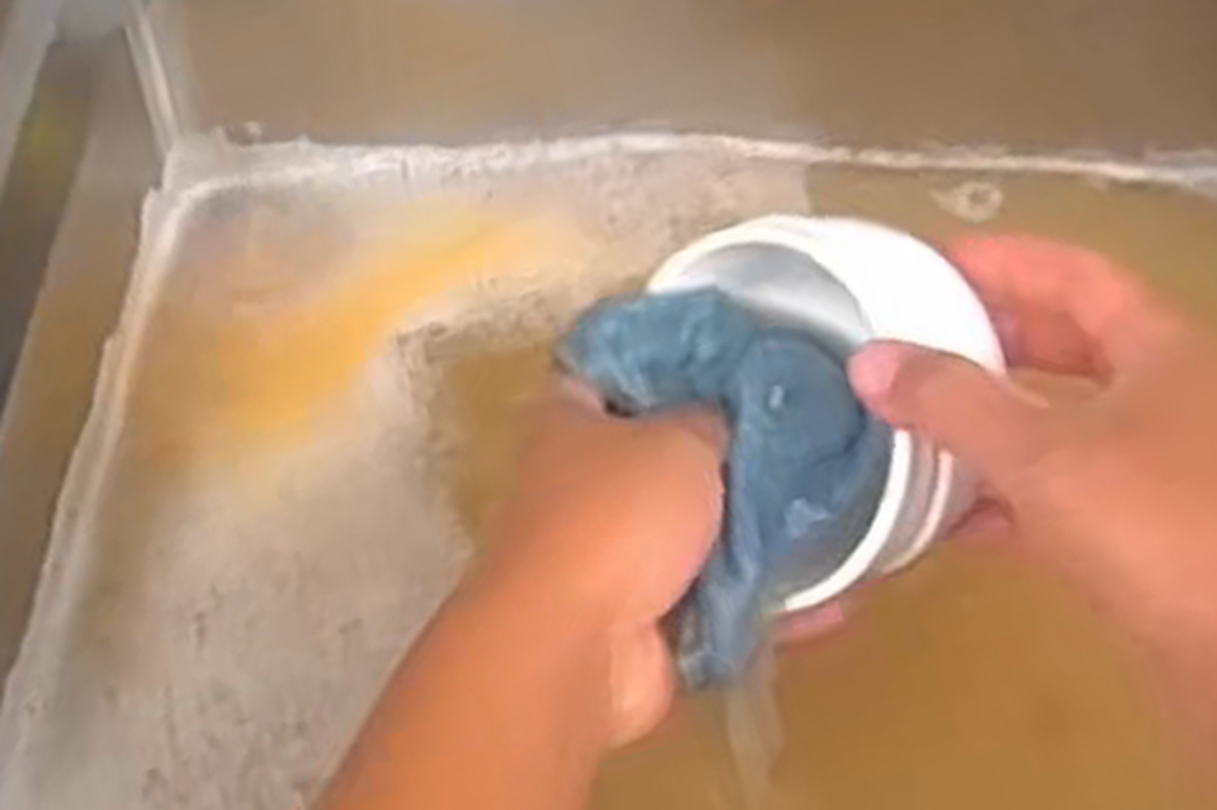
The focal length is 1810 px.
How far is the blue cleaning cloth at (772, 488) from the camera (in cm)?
53.4
